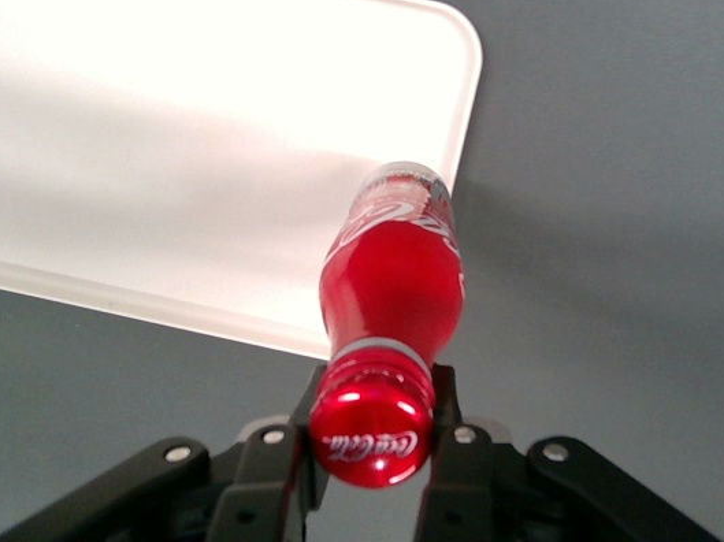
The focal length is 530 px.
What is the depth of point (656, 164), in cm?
35.9
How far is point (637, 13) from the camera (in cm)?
33.0
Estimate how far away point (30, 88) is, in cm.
36.4
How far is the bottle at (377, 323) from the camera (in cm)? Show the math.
Actual span ≈ 4.2 cm
Edge pixels: (325, 320), (453, 329)
Apparent span = √((453 − 325)² + (329 − 320)²) = 128 px
Distance = focal length × actual span ÷ apparent span = 530 × 4.2 ÷ 128 = 17.4 cm
